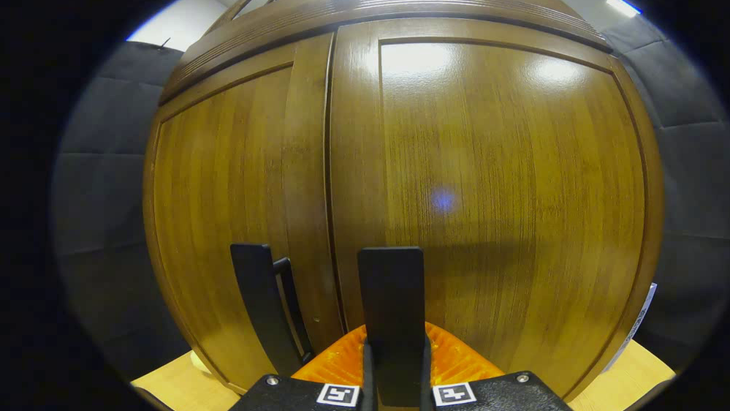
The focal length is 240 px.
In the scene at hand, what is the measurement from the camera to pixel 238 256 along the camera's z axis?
12.0cm

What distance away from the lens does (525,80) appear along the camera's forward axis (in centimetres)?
11.1

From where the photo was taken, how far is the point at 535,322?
112 millimetres

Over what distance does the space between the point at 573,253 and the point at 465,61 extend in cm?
16.8

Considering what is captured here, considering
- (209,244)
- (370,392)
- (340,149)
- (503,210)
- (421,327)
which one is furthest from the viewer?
(209,244)

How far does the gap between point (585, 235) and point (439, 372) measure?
0.135 m

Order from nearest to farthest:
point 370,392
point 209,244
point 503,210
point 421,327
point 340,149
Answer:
point 370,392
point 421,327
point 503,210
point 340,149
point 209,244

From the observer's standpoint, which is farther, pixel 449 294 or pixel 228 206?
pixel 228 206

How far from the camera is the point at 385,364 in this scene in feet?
0.334

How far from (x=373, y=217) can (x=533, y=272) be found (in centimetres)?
11.1

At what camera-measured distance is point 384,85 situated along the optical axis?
0.135m

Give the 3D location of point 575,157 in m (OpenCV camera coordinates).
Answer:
(0.135, -0.039, 0.104)

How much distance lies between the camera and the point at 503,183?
119mm

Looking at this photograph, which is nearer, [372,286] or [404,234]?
[372,286]

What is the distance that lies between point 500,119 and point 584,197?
82mm

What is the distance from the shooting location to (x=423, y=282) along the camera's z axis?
99 mm

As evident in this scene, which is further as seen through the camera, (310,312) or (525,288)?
(310,312)

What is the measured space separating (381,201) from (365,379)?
107 mm

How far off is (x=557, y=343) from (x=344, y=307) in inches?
6.94

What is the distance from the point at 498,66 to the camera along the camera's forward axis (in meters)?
0.115

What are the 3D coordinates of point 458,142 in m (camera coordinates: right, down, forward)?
(0.054, -0.043, 0.125)

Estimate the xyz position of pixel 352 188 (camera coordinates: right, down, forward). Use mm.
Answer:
(-8, -12, 141)

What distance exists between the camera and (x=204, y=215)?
17.3 centimetres
